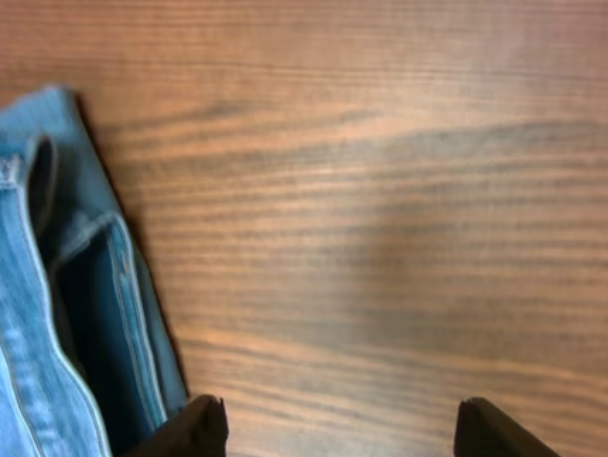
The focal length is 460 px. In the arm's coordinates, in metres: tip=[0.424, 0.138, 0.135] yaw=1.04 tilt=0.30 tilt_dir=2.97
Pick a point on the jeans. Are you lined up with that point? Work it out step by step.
Jeans: pixel (37, 384)
Going straight down, the gripper lands at: (371, 281)
Gap right in the picture ≈ -0.168 m
Gap up in the picture ≈ -0.052 m
Picture right, in the arm's axes = (cos(yaw), sin(yaw)) = (cos(1.04), sin(1.04)) = (0.506, 0.862)
Picture up, in the arm's axes = (-sin(yaw), cos(yaw)) = (-0.862, 0.506)
Move = gap right × picture right + gap up × picture up = -0.168 × (0.506, 0.862) + (-0.052) × (-0.862, 0.506) = (-0.040, -0.171) m
Goal = tip + move = (0.424, 0.138) + (-0.040, -0.171) = (0.384, -0.033) m
Distance to move = √((-0.040)² + (-0.171)²) = 0.176 m
Lined up (within 0.02 m)? 0.176 ≥ 0.02, so no
